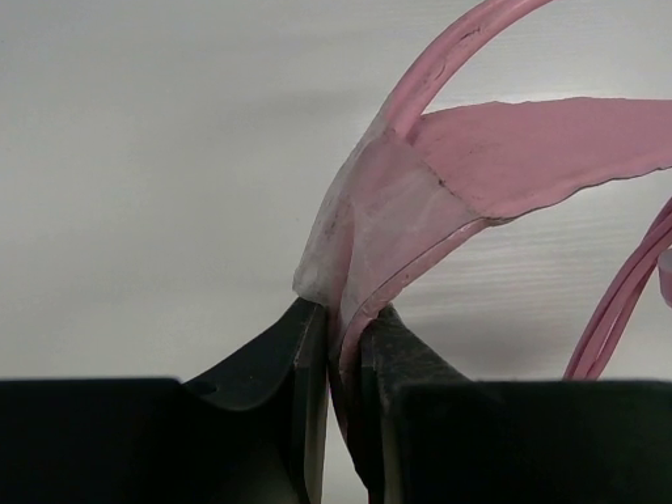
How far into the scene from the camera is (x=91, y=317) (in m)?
0.328

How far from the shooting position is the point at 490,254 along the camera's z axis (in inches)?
12.78

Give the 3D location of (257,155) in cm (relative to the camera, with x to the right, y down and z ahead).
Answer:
(-5.1, -6.3, 33.7)

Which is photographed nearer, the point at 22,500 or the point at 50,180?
the point at 22,500

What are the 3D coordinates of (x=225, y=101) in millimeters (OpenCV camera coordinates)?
(-73, -100, 341)

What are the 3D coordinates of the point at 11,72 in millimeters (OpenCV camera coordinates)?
(-216, -120, 348)

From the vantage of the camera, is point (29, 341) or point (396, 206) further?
point (29, 341)

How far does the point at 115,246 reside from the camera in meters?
0.333

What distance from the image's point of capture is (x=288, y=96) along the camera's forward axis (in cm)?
34.1

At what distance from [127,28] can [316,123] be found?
0.476 feet

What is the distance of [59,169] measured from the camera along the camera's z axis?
33.9 centimetres

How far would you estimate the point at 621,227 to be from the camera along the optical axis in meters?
0.324

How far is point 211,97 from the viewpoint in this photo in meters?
0.342

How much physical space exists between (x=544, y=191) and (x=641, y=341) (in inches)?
10.53

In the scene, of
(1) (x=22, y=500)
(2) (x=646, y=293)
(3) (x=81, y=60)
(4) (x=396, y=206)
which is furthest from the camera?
(3) (x=81, y=60)

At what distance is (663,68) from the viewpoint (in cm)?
33.5

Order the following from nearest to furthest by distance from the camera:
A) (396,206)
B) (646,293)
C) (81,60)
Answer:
1. (396,206)
2. (646,293)
3. (81,60)

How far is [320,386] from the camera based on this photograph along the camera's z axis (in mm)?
101

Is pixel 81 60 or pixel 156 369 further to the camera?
pixel 81 60

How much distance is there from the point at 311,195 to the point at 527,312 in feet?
0.514

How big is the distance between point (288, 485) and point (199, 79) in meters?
0.323

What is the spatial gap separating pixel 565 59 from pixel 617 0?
0.061 meters

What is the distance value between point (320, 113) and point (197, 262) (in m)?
0.126
